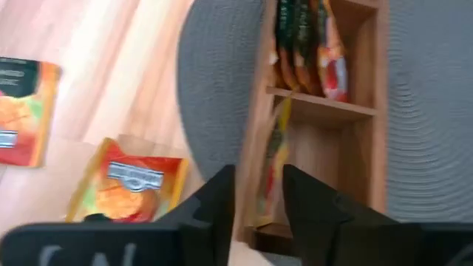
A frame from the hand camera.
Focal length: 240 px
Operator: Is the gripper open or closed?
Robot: Open
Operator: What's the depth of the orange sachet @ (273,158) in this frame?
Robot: around 12.3 centimetres
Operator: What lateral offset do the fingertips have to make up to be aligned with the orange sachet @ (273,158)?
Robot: 0.8 centimetres right
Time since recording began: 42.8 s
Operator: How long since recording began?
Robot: 42.8 s
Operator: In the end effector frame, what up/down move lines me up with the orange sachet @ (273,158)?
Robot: 0.2 centimetres up
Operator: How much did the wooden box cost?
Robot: Can't tell from the photo
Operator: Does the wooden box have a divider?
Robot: Yes, a divider splits the box into compartments.
